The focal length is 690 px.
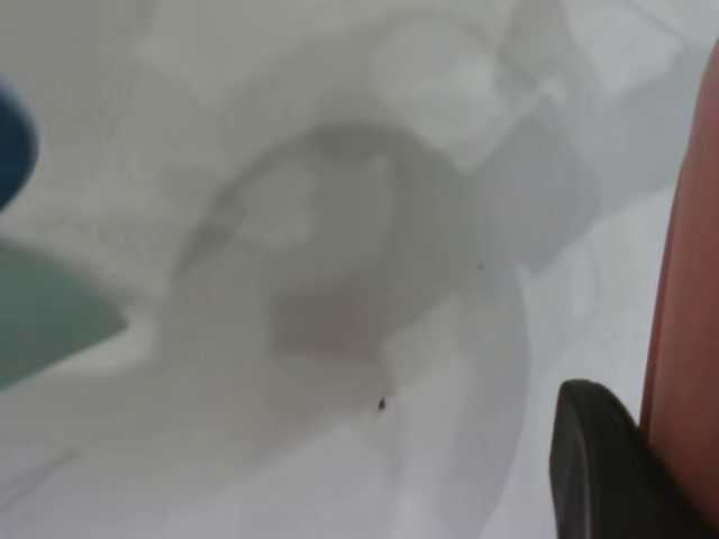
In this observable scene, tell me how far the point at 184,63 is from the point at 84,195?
0.221 feet

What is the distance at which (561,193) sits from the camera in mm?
370

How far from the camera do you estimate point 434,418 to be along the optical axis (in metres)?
0.319

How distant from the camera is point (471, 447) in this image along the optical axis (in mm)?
328

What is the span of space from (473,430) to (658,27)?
0.277 m

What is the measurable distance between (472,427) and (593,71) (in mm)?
212

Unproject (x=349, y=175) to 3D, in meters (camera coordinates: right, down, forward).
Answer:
(-0.008, -0.046, 0.307)

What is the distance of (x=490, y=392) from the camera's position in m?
0.337

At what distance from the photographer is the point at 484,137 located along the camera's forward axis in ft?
1.139

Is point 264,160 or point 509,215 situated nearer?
point 264,160

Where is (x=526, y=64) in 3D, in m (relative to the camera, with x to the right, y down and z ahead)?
(0.084, -0.112, 0.365)

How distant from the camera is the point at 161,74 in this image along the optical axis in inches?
10.48

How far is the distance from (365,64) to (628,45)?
18.4 cm

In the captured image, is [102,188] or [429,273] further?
[429,273]

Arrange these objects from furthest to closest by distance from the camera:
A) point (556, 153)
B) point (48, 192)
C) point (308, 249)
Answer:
point (556, 153) → point (308, 249) → point (48, 192)

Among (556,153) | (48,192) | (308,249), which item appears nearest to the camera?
(48,192)

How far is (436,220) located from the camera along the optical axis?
12.96 inches

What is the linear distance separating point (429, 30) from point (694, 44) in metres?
0.211

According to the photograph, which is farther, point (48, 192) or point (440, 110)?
point (440, 110)

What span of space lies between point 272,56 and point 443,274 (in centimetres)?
12.5

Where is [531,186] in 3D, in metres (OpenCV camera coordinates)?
(0.086, -0.047, 0.360)

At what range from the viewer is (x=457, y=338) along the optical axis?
0.330m

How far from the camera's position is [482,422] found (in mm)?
333
